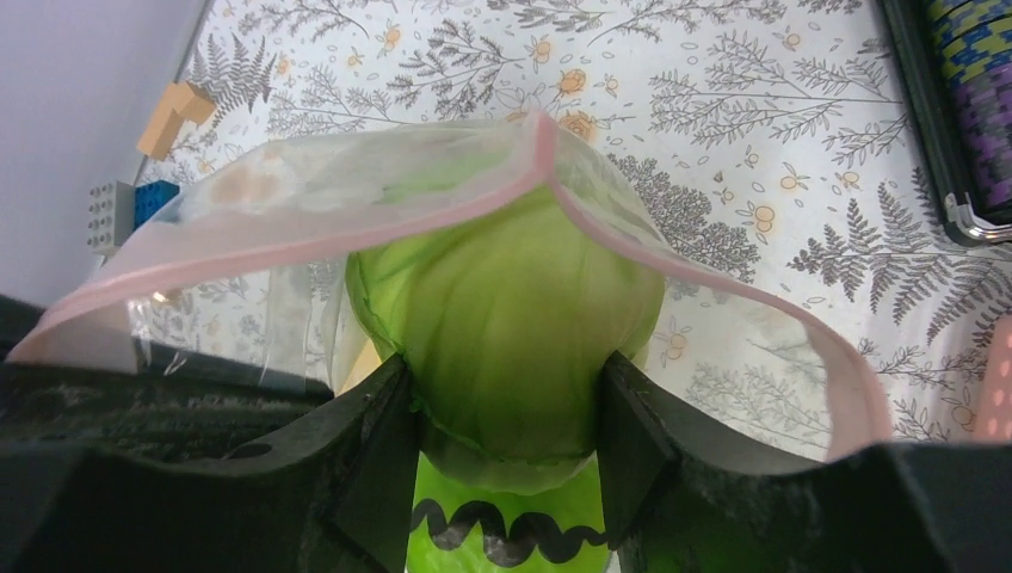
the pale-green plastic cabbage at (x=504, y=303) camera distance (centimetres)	11.5
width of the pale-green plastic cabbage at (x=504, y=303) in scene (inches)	2.6
